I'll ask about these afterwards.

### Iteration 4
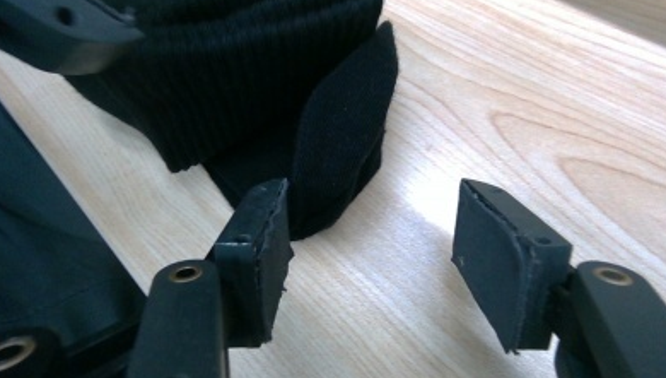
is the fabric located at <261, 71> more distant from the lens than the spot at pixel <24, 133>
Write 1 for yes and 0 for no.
0

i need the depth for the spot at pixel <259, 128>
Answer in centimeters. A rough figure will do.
~13 cm

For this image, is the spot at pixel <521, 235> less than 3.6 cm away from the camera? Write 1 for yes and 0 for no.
0

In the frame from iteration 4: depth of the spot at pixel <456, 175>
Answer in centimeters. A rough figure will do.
~13 cm

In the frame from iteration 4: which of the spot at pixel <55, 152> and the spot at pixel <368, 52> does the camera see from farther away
the spot at pixel <55, 152>


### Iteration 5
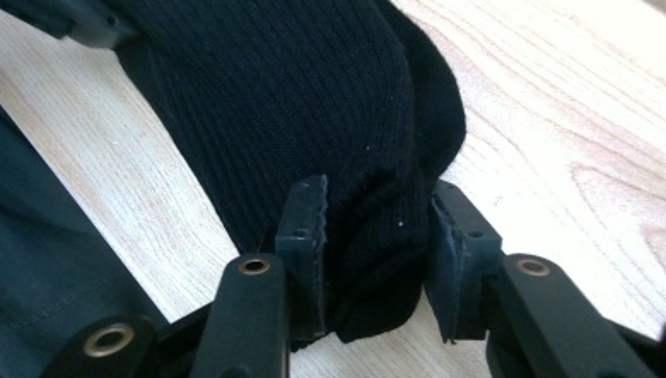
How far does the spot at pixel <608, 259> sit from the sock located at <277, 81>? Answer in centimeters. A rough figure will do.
~12 cm

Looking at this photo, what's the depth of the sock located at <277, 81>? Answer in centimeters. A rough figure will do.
~11 cm

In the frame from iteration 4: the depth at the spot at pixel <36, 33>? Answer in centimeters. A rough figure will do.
~6 cm


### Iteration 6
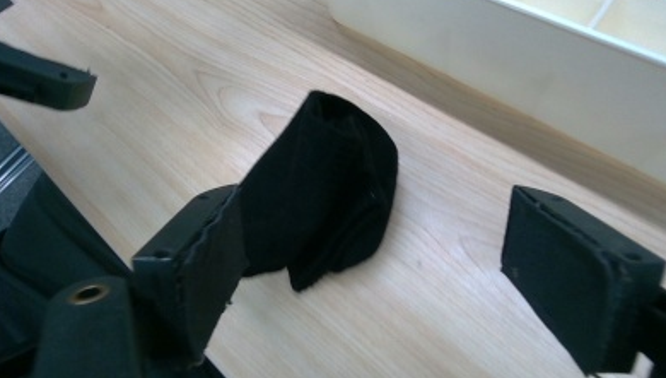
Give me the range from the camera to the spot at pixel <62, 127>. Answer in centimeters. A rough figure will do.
~29 cm

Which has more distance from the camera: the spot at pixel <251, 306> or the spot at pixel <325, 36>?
the spot at pixel <325, 36>

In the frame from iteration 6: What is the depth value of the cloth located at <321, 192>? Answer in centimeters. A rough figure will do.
~18 cm

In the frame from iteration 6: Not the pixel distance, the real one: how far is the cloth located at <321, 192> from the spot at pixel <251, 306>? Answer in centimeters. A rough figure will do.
~8 cm

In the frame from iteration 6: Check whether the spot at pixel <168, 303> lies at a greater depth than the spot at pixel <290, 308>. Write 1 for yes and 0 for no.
0

